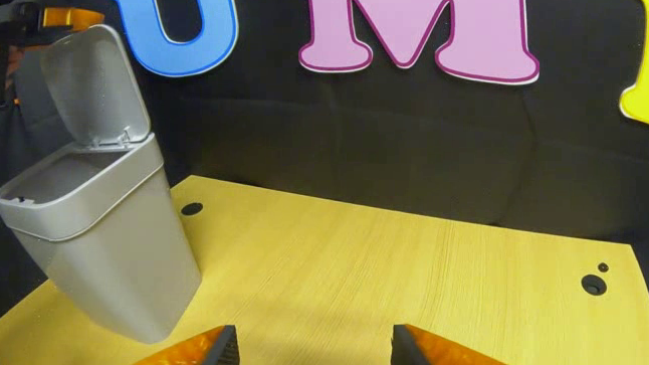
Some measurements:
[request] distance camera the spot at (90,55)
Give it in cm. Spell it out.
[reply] Thirty centimetres.
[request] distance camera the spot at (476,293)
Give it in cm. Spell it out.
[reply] Forty-seven centimetres.
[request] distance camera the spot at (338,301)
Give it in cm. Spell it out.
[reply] Forty-eight centimetres.
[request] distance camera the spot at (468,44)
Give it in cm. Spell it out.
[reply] Thirty-eight centimetres.
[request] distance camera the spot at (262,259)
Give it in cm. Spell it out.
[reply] Fifty-seven centimetres.
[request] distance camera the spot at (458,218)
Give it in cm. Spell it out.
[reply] Sixty-three centimetres.
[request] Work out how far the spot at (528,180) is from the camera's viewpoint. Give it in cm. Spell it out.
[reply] Forty-nine centimetres.
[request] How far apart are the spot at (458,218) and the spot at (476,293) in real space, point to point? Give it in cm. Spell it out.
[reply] Twenty centimetres.
